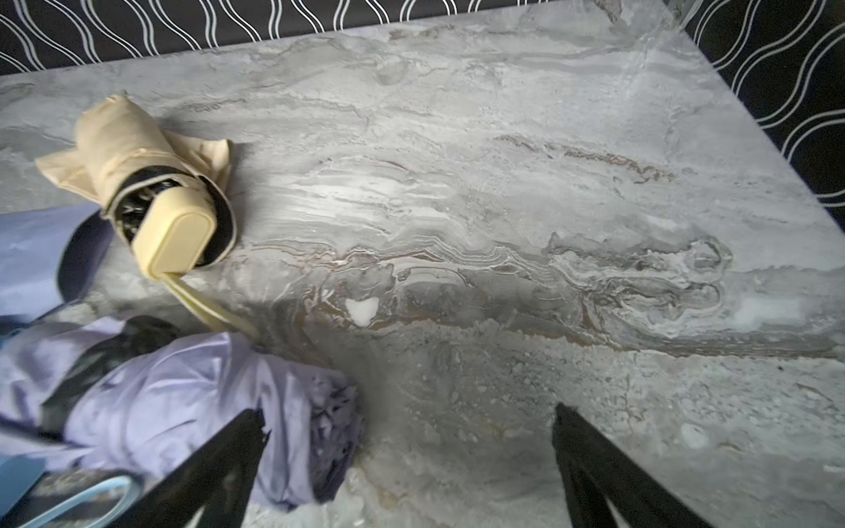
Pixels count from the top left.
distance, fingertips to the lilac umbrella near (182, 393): 10.5 centimetres.
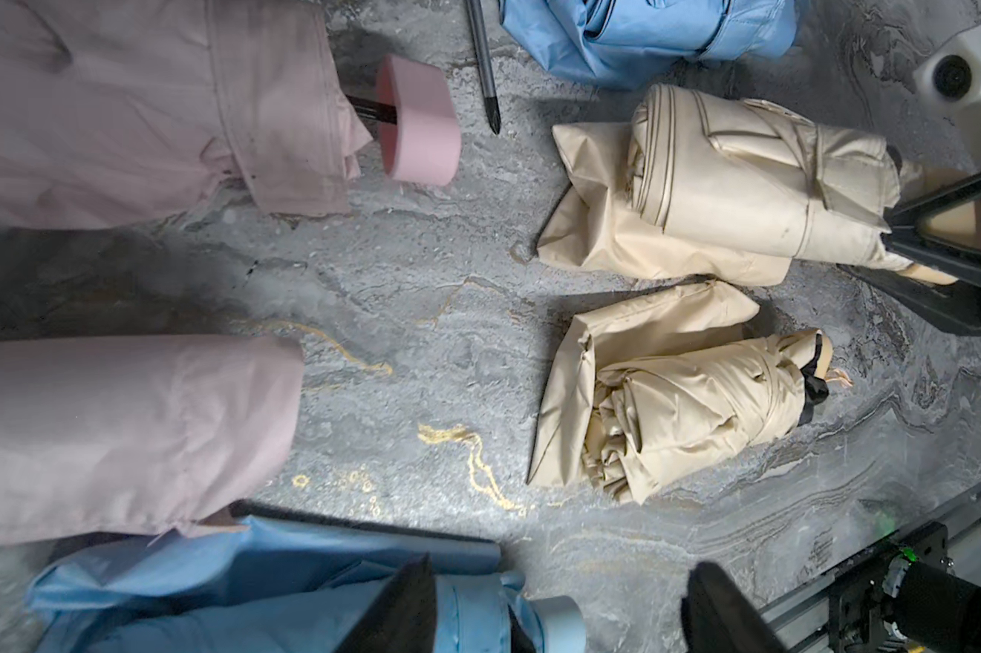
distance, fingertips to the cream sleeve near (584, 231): 18.0 centimetres.
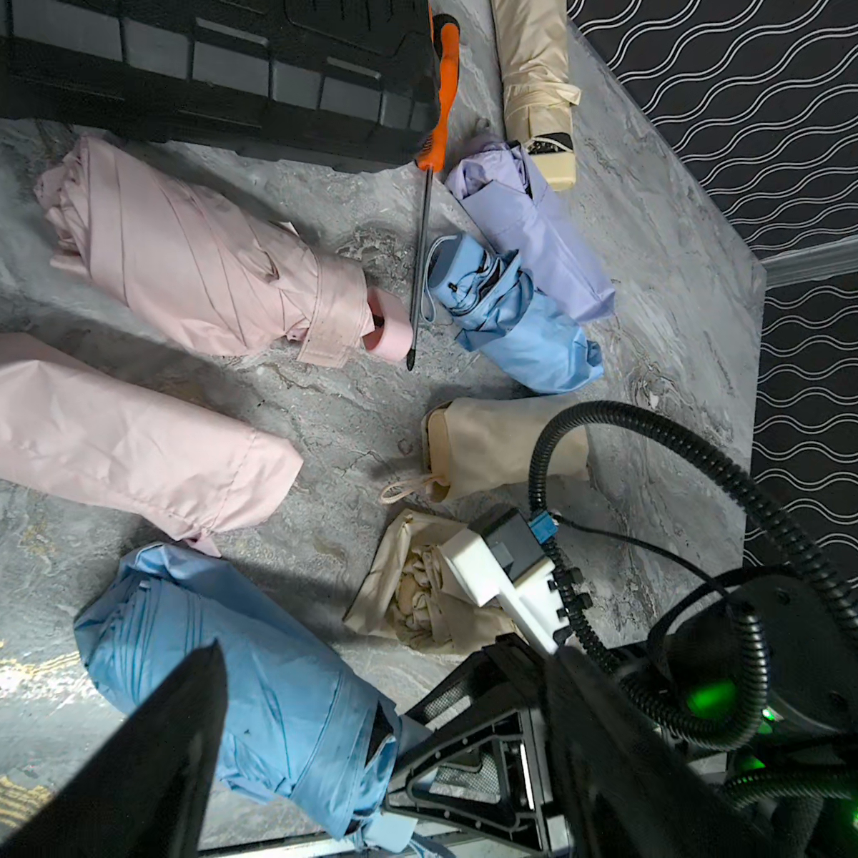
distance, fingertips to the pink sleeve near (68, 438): 18.5 centimetres.
